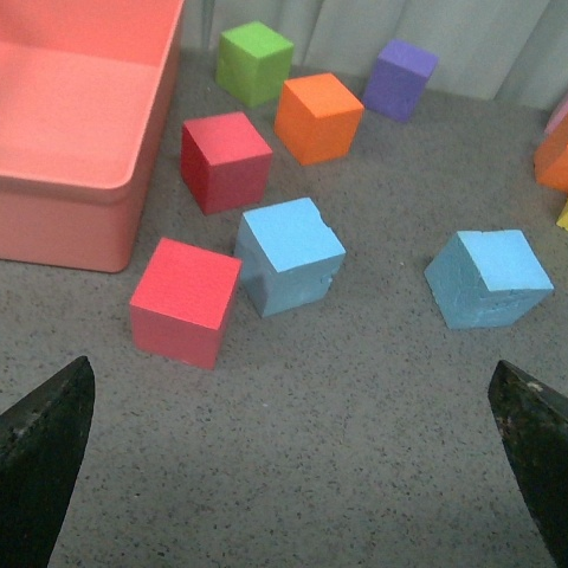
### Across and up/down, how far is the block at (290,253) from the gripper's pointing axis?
2.2 centimetres right / 7.6 centimetres down

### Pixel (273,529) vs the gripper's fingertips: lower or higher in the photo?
lower

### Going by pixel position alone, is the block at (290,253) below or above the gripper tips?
above

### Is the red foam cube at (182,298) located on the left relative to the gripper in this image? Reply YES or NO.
YES

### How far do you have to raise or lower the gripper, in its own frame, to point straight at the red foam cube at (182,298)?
8.8 centimetres down

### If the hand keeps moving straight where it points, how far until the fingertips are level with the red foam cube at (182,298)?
17.9 centimetres

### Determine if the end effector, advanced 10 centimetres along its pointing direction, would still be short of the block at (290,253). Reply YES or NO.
YES

